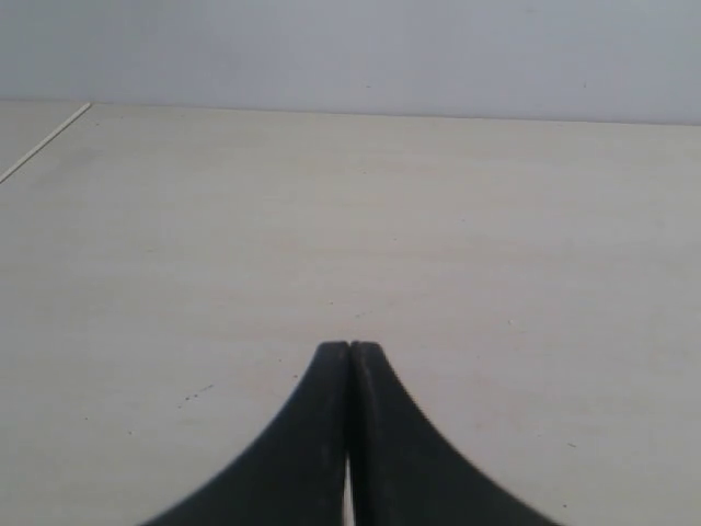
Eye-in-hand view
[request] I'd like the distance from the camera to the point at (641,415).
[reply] 0.315 meters
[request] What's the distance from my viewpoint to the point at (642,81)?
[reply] 0.619 meters
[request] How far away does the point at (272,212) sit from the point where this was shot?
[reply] 0.484 meters
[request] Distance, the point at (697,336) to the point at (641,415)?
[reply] 0.091 meters
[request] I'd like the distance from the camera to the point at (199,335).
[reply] 0.362 meters
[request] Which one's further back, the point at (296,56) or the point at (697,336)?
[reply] the point at (296,56)
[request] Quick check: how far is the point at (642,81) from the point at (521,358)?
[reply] 0.434 meters
